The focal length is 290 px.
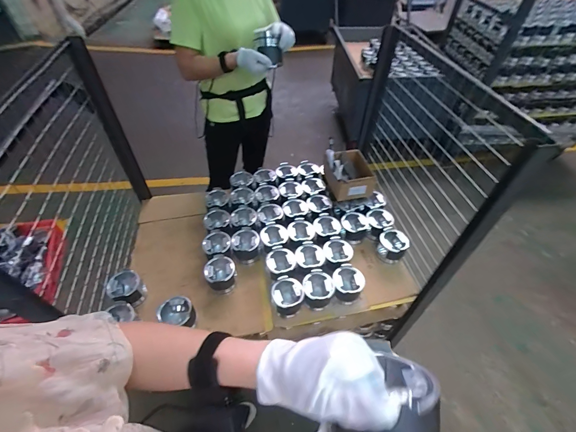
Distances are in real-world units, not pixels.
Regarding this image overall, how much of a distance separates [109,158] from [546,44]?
243.2 cm

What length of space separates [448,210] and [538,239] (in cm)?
65.6

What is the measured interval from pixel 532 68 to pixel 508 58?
0.211m

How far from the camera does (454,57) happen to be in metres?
2.194

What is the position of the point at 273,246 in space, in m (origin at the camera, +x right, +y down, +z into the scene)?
(-0.052, 0.107, 1.023)

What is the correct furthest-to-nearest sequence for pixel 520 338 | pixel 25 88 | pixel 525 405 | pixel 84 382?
pixel 520 338 → pixel 525 405 → pixel 25 88 → pixel 84 382

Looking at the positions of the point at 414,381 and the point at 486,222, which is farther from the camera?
the point at 486,222

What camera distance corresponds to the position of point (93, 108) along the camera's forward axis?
0.956 m

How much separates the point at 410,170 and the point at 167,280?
7.155 ft

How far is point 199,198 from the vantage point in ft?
4.140

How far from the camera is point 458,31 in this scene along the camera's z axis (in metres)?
2.179

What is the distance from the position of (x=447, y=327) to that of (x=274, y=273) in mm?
1112

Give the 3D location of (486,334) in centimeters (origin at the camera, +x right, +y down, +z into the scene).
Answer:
(102.1, 60.8, 150.9)

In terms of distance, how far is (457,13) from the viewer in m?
2.092

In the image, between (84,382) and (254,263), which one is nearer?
(84,382)

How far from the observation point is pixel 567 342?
57.98 inches

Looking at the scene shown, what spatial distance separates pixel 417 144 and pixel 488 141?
496 mm

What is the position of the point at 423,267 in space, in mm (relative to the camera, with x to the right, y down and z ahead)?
(479, 180, 1036)

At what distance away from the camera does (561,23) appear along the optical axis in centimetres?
168.1

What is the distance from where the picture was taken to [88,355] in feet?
0.863

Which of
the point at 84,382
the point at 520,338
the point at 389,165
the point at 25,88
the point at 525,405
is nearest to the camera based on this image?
the point at 84,382

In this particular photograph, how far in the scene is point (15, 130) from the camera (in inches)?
24.18

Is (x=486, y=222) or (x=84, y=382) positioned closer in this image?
(x=84, y=382)
